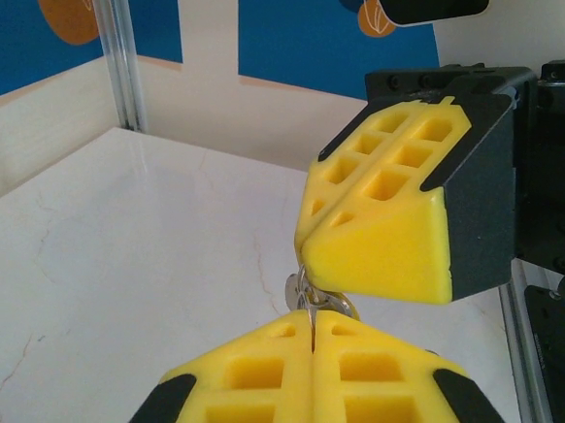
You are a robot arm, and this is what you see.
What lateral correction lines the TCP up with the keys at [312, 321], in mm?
left: 1
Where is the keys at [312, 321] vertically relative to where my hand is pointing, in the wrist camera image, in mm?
up: 9
